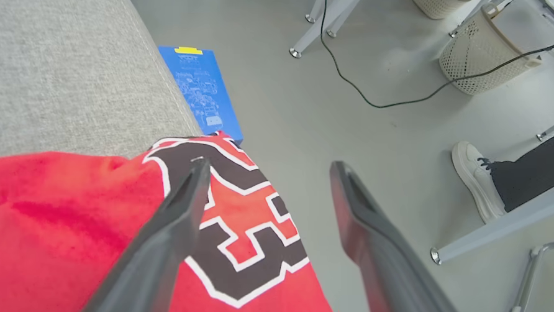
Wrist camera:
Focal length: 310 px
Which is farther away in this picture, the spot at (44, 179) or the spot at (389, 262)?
the spot at (44, 179)
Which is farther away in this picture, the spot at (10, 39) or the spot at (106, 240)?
the spot at (10, 39)
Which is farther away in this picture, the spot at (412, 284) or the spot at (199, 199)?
the spot at (199, 199)
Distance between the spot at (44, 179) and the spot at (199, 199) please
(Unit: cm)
10.1 cm
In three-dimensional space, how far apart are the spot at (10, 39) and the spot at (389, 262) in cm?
23.6 cm
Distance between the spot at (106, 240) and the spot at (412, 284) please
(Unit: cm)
12.5 cm
